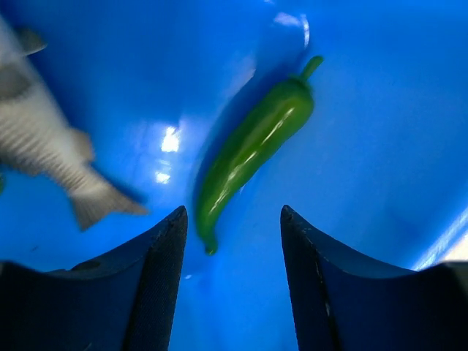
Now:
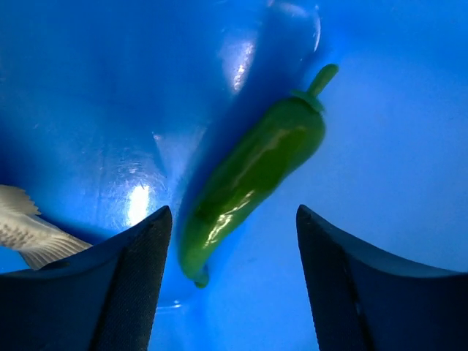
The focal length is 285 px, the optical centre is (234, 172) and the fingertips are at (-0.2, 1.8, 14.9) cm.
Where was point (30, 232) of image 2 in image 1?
[84, 177]
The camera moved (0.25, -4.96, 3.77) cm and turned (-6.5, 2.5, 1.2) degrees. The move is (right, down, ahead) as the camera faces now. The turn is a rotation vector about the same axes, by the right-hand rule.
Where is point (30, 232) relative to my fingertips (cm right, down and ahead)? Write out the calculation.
Same point in image 1: (84, 177)
Lens distortion: small
With the camera's turn undone = (84, 177) rotated by (6.5, -2.5, -1.2) degrees = (67, 148)
Shift in y = 148 - 232 = -84 px
Pixels from centre = 148 - 172 = -24 px
Depth = (focal length × move down - pixels from centre × move ahead) / shift = (285 × (-4.96) - (-24) × 3.77) / (-84) = (-1413.6 - (-90.48)) / (-84) = -1323.12 / (-84) = 15.8 cm
Right of the camera = (x - centre x) × depth / focal length = (30 - 234) × 15.8 / 285 = -11.3 cm
Down from the camera = (y - centre y) × depth / focal length = (232 - 172) × 15.8 / 285 = 3.3 cm
Offset = (right, down, depth) - fingertips = (-11.3, 3.3, 15.8) - (-0.2, 1.8, 14.9) = (-11.1, 1.5, 0.9) cm
Would closing now pinch that exact spot? no
